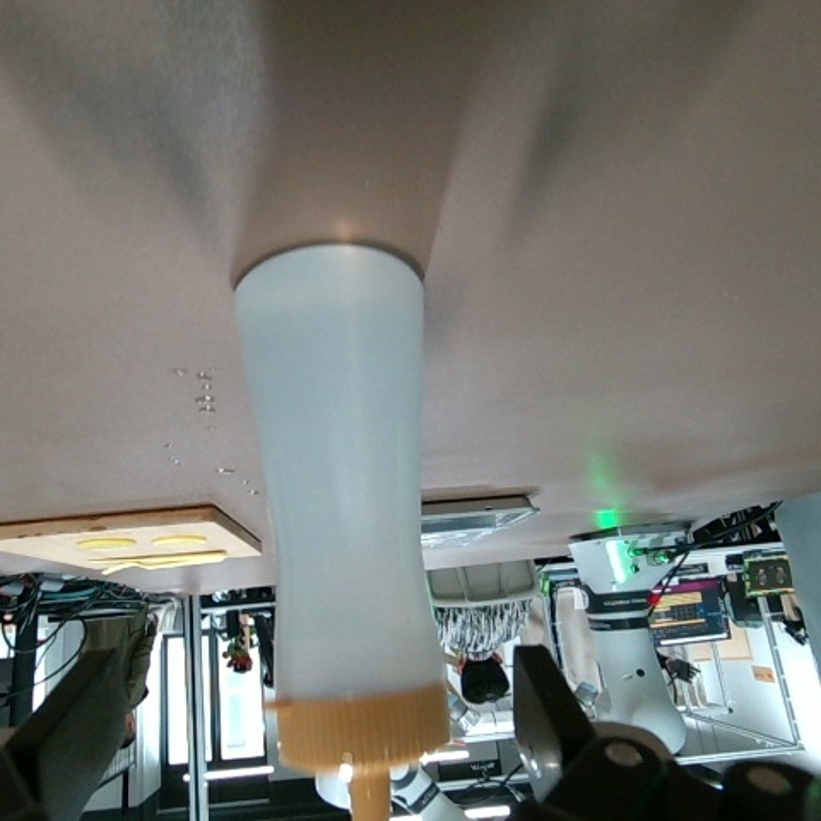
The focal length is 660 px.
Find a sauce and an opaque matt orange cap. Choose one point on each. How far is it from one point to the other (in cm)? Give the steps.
Sauce: pixel (334, 512), depth ≈ 20.0 cm
Opaque matt orange cap: pixel (344, 731), depth ≈ 18.2 cm
Difference across the image ≈ 5.8 cm
Depth difference = 20.0 - 18.2 = 1.8 cm
Distance = √(difference across the image² + depth difference²) = √(5.8² + 1.8²) = 6.1 cm
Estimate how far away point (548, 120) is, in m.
0.170
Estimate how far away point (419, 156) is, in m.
0.180
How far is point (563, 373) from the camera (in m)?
0.366
